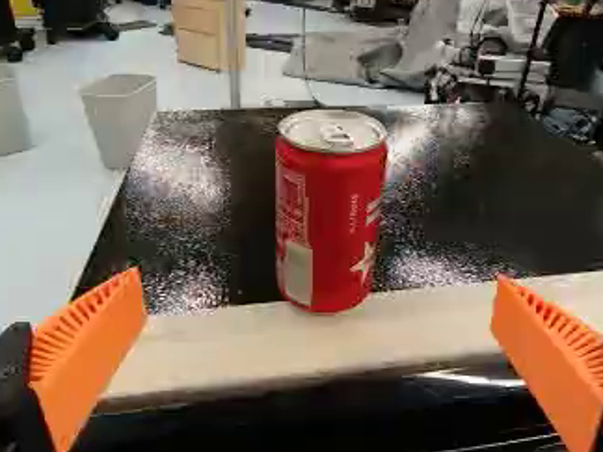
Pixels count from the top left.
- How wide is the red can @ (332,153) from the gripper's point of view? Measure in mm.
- 51 millimetres
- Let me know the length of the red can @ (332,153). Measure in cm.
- 11.1 centimetres
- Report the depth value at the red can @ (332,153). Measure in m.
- 0.204 metres
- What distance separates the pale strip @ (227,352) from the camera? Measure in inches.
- 9.2 inches
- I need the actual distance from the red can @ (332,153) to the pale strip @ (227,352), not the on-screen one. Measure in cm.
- 11.9 centimetres
